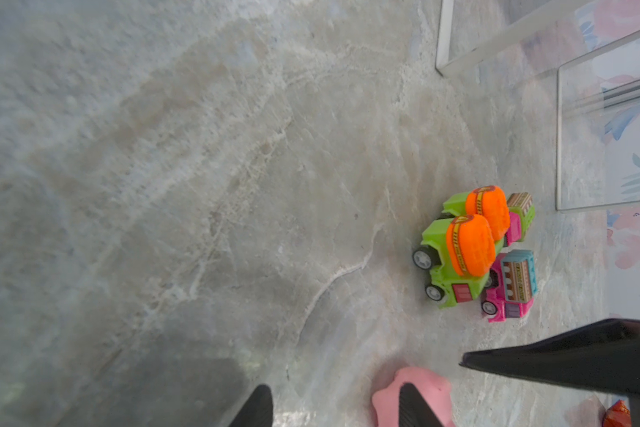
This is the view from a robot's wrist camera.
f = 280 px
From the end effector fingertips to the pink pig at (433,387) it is 69 millimeters.
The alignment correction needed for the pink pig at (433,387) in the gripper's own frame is 49 millimeters right and 37 millimeters down.
